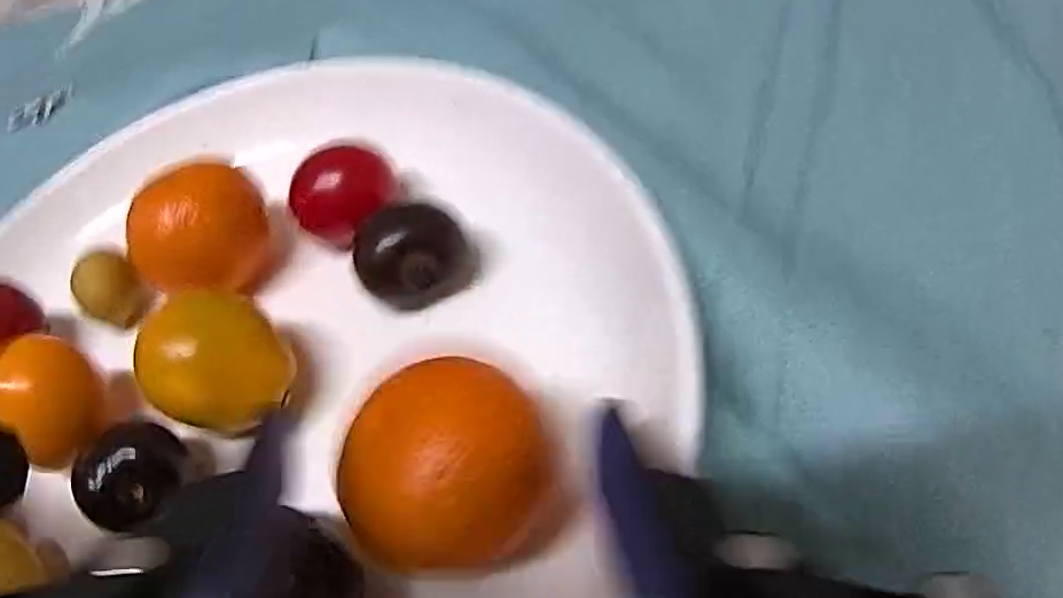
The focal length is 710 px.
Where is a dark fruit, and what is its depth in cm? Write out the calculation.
Location: (413, 254)
Edge pixels: (360, 279), (461, 229)
Span in pixels = sqrt((461 - 360)**2 + (279 - 229)**2) = 113 px
True span ~ 3.0 cm
Distance = focal length * true span / span in pixels = 710 * 3.0 / 113 = 18.8 cm
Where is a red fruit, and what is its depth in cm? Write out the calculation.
Location: (343, 181)
Edge pixels: (304, 228), (373, 151)
Span in pixels = sqrt((373 - 304)**2 + (228 - 151)**2) = 103 px
True span ~ 3.0 cm
Distance = focal length * true span / span in pixels = 710 * 3.0 / 103 = 20.7 cm
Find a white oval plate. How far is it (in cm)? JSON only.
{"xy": [579, 301], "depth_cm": 16.5}
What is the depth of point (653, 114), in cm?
22.2
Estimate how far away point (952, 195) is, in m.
0.16
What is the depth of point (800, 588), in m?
0.07
